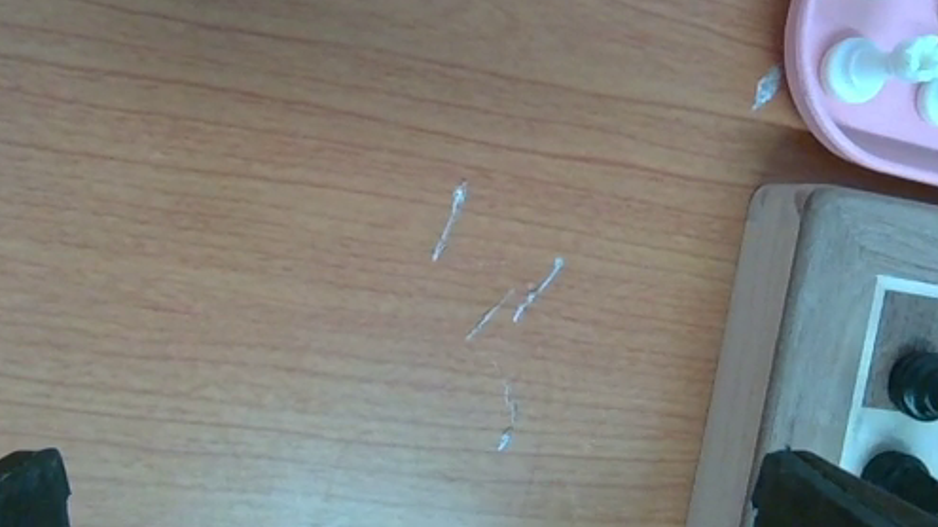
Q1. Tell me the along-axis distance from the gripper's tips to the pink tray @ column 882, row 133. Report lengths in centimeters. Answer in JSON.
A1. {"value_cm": 12.8}

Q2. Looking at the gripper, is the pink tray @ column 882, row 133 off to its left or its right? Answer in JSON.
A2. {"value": "right"}

